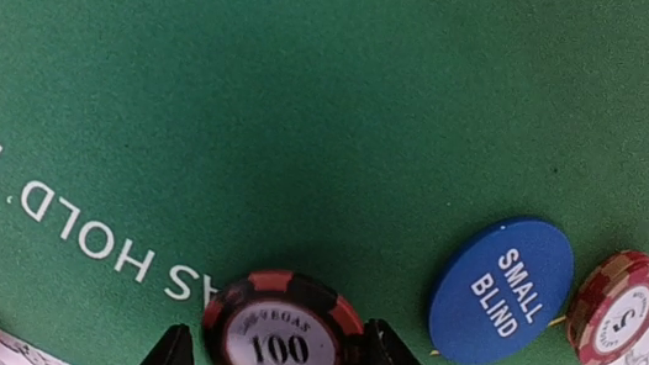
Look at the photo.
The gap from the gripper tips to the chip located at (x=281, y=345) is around 4 mm.
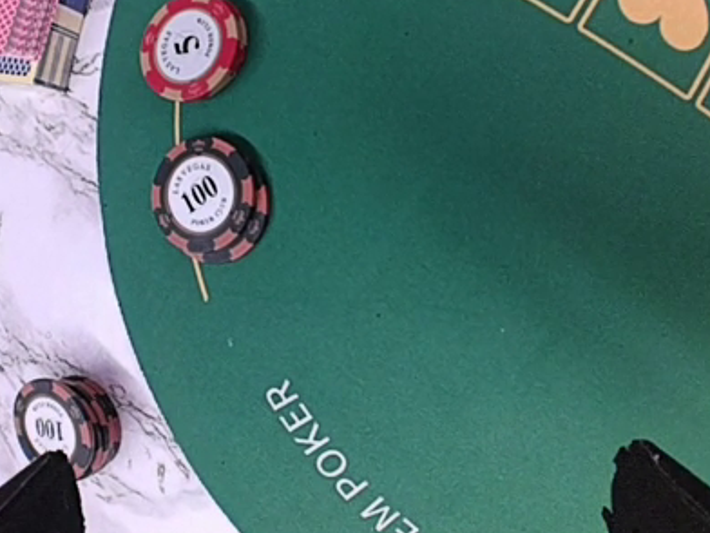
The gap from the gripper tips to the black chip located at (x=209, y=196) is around 132 mm.
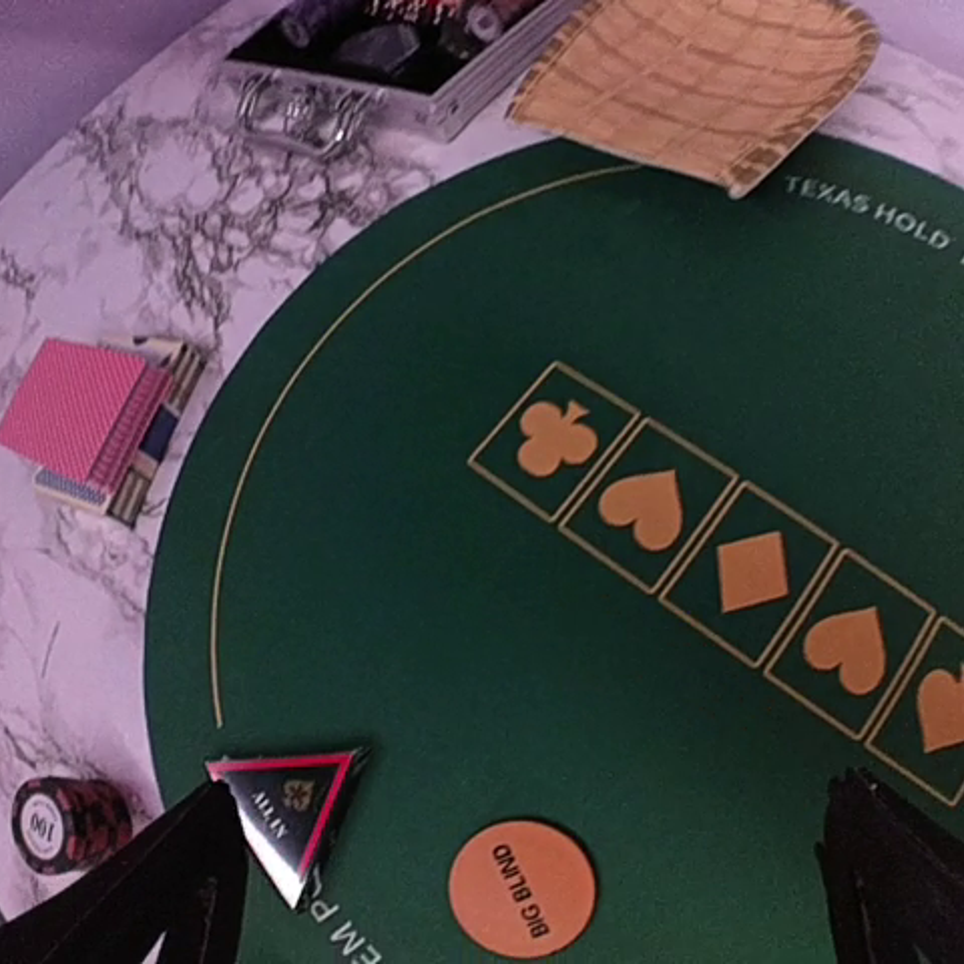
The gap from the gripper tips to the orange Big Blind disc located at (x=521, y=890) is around 140 mm.
